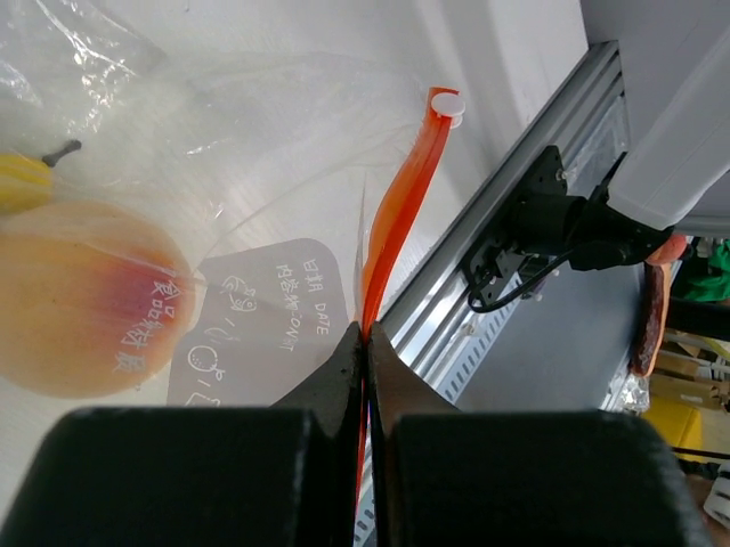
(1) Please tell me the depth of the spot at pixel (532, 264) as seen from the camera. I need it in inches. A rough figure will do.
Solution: 19 inches
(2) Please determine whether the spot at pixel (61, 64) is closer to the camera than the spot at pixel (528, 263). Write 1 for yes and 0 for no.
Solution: 1
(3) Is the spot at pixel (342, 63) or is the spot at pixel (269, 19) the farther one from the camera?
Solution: the spot at pixel (342, 63)
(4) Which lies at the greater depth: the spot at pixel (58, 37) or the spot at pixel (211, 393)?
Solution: the spot at pixel (211, 393)
